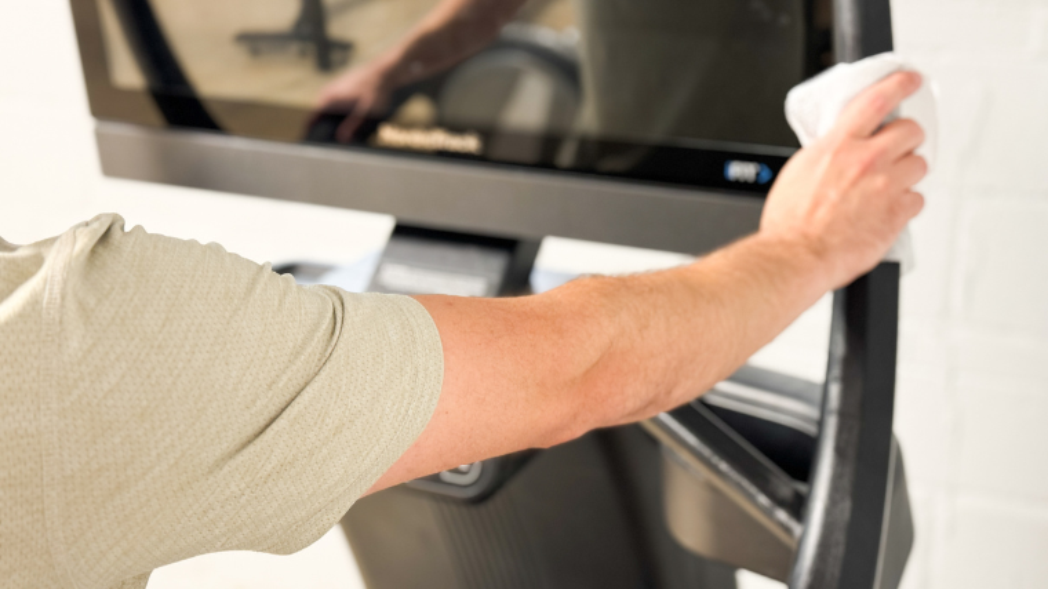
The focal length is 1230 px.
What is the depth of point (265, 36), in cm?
120.1
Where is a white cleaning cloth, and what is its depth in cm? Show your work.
Pixel: (841, 91)
Endpoints: (828, 69), (913, 262)
Span in pixels = √((913 - 828)² + (262 - 69)²) = 211 px
Real span ≈ 17.0 cm
Distance = focal length · real span / span in pixels = 1230 · 17.0 / 211 = 99.1 cm
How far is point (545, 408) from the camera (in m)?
0.855
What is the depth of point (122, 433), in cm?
75.0
